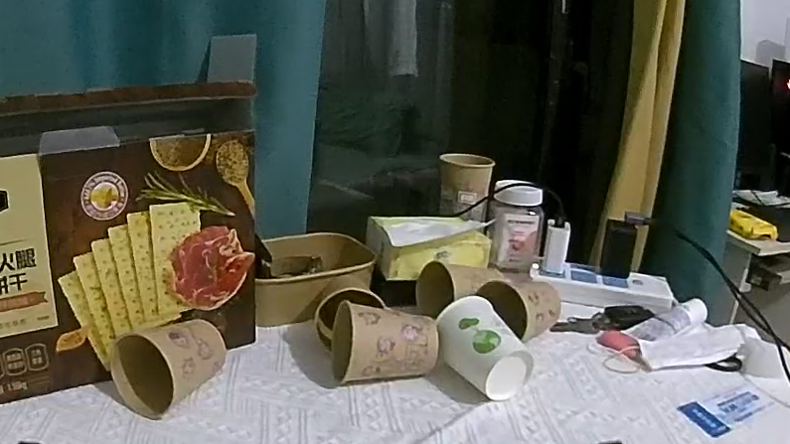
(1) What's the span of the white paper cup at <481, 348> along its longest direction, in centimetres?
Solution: 10.1 cm
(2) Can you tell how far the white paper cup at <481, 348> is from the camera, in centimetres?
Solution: 51.5 cm
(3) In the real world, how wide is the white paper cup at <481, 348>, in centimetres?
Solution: 6.1 cm
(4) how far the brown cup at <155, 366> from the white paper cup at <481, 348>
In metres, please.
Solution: 0.284 m
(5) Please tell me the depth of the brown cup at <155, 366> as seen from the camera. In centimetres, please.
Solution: 51.8 cm
